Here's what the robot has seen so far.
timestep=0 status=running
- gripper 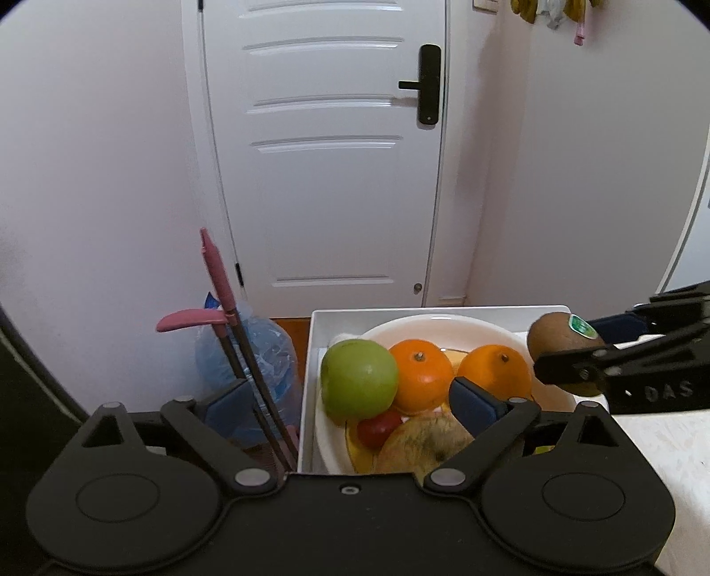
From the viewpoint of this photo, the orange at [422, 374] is 22.9 cm away.
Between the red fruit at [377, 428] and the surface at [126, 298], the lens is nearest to the red fruit at [377, 428].
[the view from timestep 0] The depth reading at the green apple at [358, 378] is 19.3 cm.
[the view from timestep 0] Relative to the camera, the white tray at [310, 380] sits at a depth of 23.7 cm.
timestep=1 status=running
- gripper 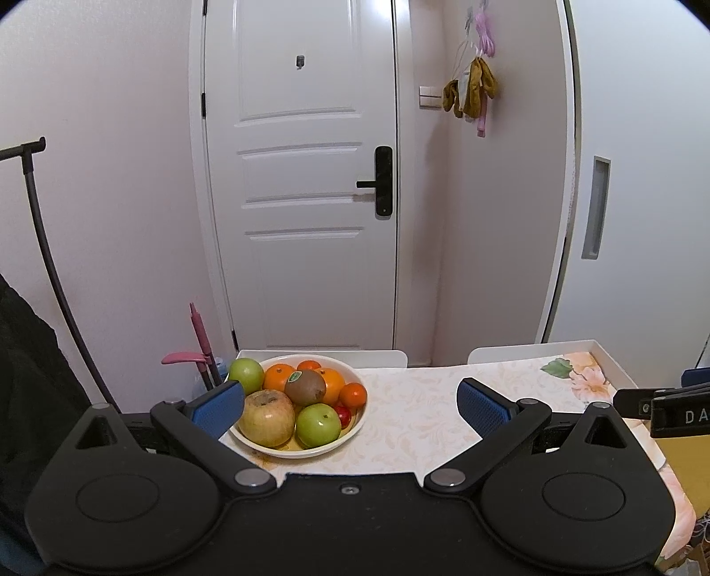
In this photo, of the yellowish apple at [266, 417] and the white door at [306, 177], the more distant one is the white door.
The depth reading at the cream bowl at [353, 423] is 41.8 cm.
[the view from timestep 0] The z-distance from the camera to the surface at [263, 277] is 131.2 cm.
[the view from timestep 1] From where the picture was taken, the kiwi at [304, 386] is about 38.6 cm away.
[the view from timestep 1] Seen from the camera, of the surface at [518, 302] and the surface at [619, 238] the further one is the surface at [518, 302].
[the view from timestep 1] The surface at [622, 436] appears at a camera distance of 6.5 cm.
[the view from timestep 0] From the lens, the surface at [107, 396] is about 53.7 cm away.
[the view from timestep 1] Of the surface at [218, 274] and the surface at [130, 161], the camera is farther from the surface at [218, 274].
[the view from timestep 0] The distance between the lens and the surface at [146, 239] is 71.3 cm.
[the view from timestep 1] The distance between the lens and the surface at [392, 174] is 120.4 cm.
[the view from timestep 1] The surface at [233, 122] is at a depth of 111.1 cm.
